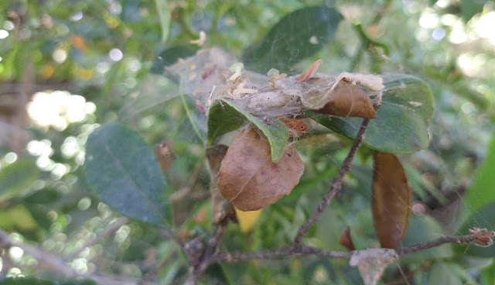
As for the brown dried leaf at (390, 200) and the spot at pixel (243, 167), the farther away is the brown dried leaf at (390, 200).
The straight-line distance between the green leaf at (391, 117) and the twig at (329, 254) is 6.6 cm.
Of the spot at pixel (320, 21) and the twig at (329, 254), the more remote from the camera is the spot at pixel (320, 21).
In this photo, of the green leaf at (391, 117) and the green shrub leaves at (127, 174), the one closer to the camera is the green leaf.
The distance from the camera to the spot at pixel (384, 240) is 22.7 cm.
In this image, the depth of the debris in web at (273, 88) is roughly 20.4 cm.
